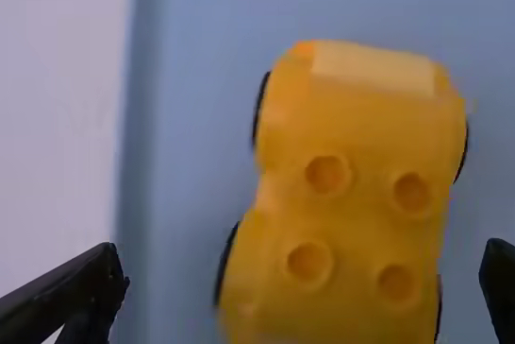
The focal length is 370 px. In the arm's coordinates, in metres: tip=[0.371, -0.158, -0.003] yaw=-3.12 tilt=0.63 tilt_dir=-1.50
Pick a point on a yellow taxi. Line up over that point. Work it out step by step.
Yellow taxi: pixel (359, 131)
Spot straight below the gripper: (301, 262)
Offset right in the image ≈ 0.013 m
Offset up in the image ≈ 0.030 m
Image right, in the arm's axes = (cos(yaw), sin(yaw)) = (cos(-3.12), sin(-3.12)) = (-1.000, -0.022)
Image up, in the arm's axes = (-sin(yaw), cos(yaw)) = (0.022, -1.000)
Move = offset right × image right + offset up × image up = 0.013 × (-1.000, -0.022) + 0.030 × (0.022, -1.000) = (-0.012, -0.030) m
Target = tip + move = (0.371, -0.158) + (-0.012, -0.030) = (0.359, -0.188) m
Length of the move = √((-0.012)² + (-0.030)²) = 0.032 m
Lined up already (within 0.02 m)? 0.032 ≥ 0.02, so no
